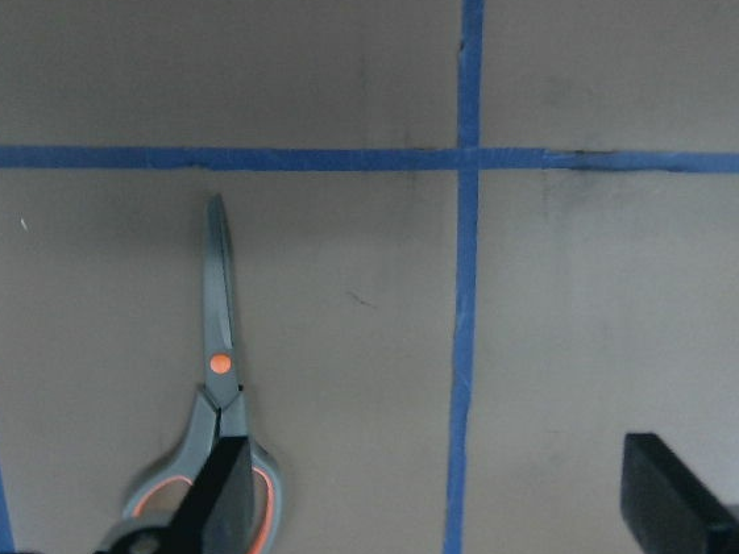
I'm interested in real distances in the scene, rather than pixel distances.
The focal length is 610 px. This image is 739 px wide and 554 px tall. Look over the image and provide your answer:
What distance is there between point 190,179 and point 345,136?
2.77 inches

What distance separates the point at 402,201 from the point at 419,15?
8.0 centimetres

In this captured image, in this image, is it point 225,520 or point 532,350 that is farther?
point 532,350

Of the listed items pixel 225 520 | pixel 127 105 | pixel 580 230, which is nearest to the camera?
pixel 225 520

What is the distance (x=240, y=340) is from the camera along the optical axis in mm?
284

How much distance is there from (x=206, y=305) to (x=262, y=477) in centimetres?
8.6

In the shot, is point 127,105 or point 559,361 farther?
point 559,361

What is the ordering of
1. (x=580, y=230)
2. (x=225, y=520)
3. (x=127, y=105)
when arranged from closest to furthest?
1. (x=225, y=520)
2. (x=127, y=105)
3. (x=580, y=230)

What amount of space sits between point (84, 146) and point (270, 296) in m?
0.101

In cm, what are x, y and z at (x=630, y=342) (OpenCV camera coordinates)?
(12.9, 3.2, 29.7)

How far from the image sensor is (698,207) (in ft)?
0.923

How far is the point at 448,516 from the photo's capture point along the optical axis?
1.020 ft

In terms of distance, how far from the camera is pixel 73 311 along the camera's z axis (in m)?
0.277

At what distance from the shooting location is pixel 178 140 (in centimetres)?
26.4

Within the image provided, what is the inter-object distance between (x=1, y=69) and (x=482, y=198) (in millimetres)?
210

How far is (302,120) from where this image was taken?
26.5cm

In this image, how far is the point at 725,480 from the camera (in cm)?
31.8

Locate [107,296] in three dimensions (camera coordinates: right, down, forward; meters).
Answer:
(-0.117, 0.009, 0.276)

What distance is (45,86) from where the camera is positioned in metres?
0.255

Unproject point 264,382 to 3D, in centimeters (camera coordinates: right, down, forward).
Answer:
(-5.0, 5.0, 29.0)

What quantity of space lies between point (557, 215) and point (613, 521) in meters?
0.168

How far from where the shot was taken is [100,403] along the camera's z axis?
0.288 metres
